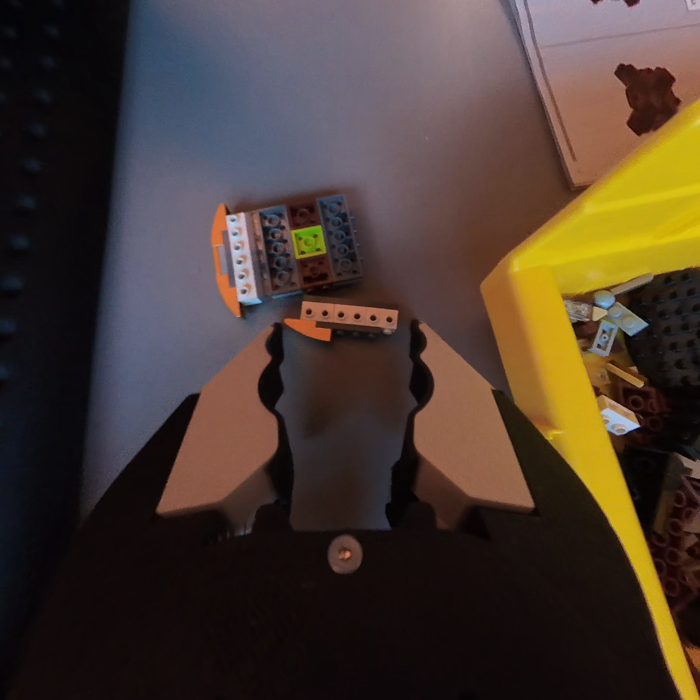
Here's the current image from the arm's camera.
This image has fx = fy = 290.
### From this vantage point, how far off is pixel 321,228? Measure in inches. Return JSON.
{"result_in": 6.1}

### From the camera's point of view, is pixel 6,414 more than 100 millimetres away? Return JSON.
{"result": true}

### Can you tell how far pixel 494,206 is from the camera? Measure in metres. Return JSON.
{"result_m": 0.166}

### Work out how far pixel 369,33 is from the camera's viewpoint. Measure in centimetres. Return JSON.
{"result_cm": 18.7}

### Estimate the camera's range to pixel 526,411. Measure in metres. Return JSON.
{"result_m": 0.114}

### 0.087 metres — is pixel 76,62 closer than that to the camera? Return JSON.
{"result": false}

